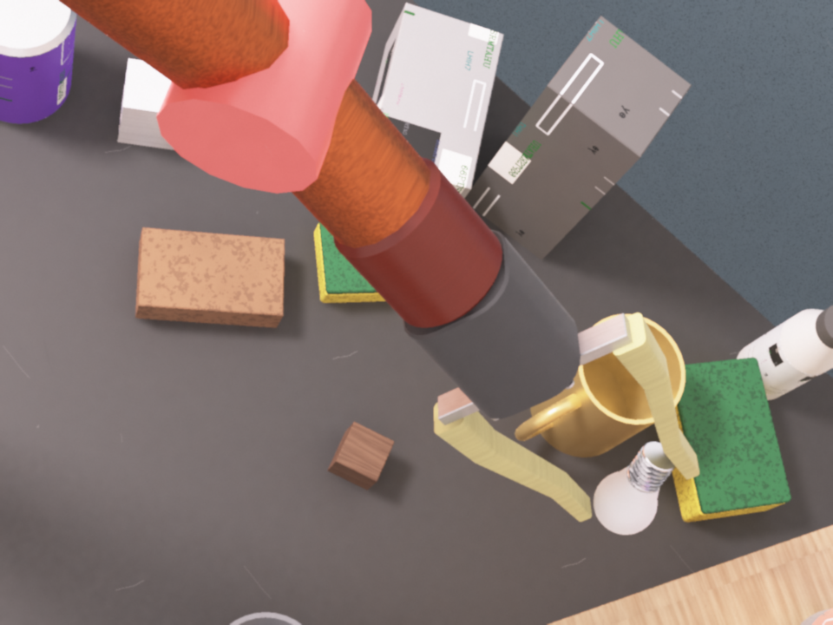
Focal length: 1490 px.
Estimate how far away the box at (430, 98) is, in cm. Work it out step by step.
True span ≈ 8.5 cm
Opposite edges: (376, 86), (487, 112)
Span in pixels = √((487 − 376)² + (112 − 86)²) = 114 px
Depth = focal length × true span / span in pixels = 1490 × 8.5 / 114 = 111.1 cm
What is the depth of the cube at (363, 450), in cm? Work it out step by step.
True span ≈ 3.9 cm
Opposite edges: (349, 481), (373, 431)
Span in pixels = √((373 − 349)² + (481 − 431)²) = 55 px
Depth = focal length × true span / span in pixels = 1490 × 3.9 / 55 = 105.7 cm
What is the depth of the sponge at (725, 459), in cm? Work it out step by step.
True span ≈ 11.2 cm
Opposite edges: (704, 363), (738, 514)
Span in pixels = √((738 − 704)² + (514 − 363)²) = 155 px
Depth = focal length × true span / span in pixels = 1490 × 11.2 / 155 = 107.7 cm
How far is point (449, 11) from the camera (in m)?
1.660
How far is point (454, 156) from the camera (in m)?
1.057
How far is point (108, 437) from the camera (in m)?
1.001
